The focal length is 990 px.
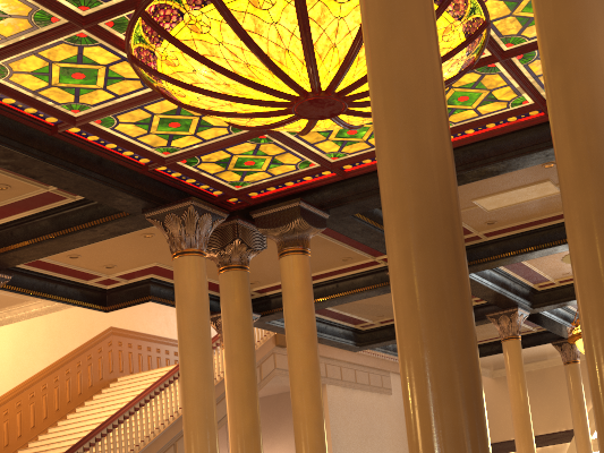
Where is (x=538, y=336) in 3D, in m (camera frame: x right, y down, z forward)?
(5.30, 2.45, 21.49)

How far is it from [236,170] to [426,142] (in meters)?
6.91

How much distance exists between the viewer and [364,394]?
2367 centimetres

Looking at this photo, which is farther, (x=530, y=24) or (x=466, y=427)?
(x=530, y=24)

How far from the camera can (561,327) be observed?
821 inches

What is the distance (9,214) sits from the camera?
11976 mm

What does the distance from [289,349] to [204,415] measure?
47.3 inches

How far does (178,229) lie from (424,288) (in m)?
7.22

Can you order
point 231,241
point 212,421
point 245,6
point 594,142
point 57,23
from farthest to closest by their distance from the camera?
point 231,241
point 212,421
point 57,23
point 245,6
point 594,142

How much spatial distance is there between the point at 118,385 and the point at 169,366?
109cm

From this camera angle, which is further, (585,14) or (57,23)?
(57,23)

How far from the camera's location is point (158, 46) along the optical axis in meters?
8.09

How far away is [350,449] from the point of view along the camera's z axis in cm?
2246

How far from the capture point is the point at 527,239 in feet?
46.7

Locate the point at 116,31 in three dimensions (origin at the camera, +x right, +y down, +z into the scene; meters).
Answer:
(-1.43, -1.50, 8.28)

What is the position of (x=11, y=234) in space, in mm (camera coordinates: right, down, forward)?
(-3292, 135, 12253)

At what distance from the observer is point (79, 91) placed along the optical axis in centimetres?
921

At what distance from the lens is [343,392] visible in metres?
22.8

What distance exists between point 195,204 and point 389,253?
6.88 meters

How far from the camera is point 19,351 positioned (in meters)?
20.1

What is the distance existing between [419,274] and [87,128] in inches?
247

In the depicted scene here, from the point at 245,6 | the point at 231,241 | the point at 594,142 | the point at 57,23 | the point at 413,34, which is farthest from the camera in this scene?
the point at 231,241

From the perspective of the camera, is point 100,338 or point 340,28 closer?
point 340,28
